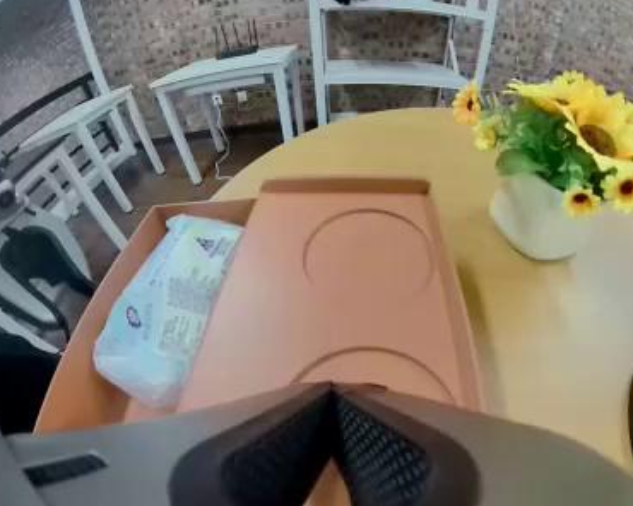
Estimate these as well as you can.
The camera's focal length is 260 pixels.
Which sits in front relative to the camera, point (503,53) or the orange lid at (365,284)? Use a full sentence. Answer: Between point (503,53) and the orange lid at (365,284), the one closer to the camera is the orange lid at (365,284).
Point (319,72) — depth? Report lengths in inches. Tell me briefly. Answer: Point (319,72) is at a depth of 51.4 inches.
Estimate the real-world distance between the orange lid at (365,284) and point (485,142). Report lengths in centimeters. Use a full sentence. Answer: The 3D distance between the orange lid at (365,284) and point (485,142) comes to 18.1 centimeters.
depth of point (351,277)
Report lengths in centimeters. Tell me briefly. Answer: The camera sees point (351,277) at a depth of 14.4 centimeters.
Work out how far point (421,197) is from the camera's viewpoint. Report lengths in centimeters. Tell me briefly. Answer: Point (421,197) has a depth from the camera of 18.4 centimeters.
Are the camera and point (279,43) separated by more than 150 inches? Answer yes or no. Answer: no
